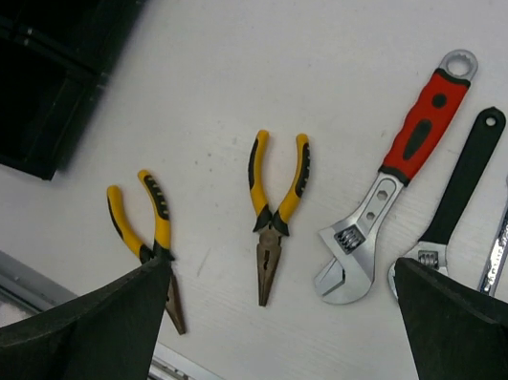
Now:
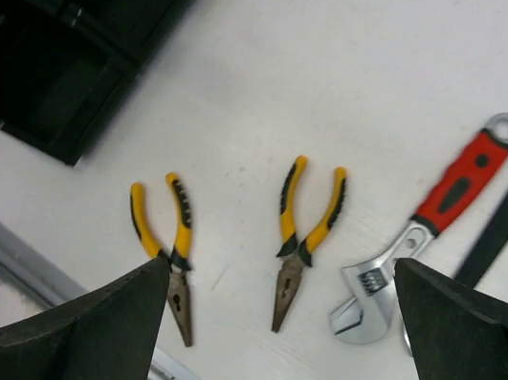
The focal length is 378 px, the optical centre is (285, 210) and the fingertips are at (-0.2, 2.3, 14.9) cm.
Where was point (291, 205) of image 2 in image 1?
[259, 180]
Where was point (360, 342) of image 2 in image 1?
[346, 301]
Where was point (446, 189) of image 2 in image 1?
[408, 135]
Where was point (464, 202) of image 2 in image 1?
[429, 145]
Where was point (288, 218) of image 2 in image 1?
[258, 192]
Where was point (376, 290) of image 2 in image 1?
[354, 247]
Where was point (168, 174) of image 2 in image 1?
[140, 171]
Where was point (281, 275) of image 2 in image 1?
[260, 248]
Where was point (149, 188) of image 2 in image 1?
[124, 188]
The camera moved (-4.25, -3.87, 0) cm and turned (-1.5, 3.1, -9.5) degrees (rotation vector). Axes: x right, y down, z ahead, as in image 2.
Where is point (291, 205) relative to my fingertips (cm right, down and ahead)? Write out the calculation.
Match in image 1: (259, 180)
Lens distortion: small
Corrected for the turn = (259, 180) rotated by (1.5, -3.1, 9.5) degrees = (245, 164)
Shift in x = 245 - 291 = -46 px
Pixels from centre = 245 - 285 = -40 px
Depth = (focal length · move right - pixels from centre · move ahead) / shift = (378 · (-4.25) - (-40) · 0) / (-46) = (-1606.5 - 0) / (-46) = -1606.5 / (-46) = 34.9 cm
Right of the camera = (x - centre x) · depth / focal length = (291 - 285) · 34.9 / 378 = 0.6 cm
Down from the camera = (y - centre y) · depth / focal length = (205 - 210) · 34.9 / 378 = -0.5 cm
From the fingertips = (right, down, depth) - fingertips = (0.6, -0.5, 34.9) - (-0.2, 2.3, 14.9) = (0.8, -2.8, 20.0) cm
Between the fingers? no
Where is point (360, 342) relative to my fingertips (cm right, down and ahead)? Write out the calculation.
Match in image 1: (346, 301)
Lens distortion: small
Corrected for the turn = (346, 301) rotated by (1.5, -3.1, 9.5) degrees = (310, 297)
Shift in x = 310 - 360 = -50 px
Pixels from centre = 310 - 285 = 25 px
Depth = (focal length · move right - pixels from centre · move ahead) / shift = (378 · (-4.25) - 25 · 0) / (-50) = (-1606.5 - 0) / (-50) = -1606.5 / (-50) = 32.1 cm
Right of the camera = (x - centre x) · depth / focal length = (360 - 285) · 32.1 / 378 = 6.4 cm
Down from the camera = (y - centre y) · depth / focal length = (342 - 210) · 32.1 / 378 = 11.2 cm
From the fingertips = (right, down, depth) - fingertips = (6.4, 11.2, 32.1) - (-0.2, 2.3, 14.9) = (6.6, 8.9, 17.2) cm
Between the fingers? no
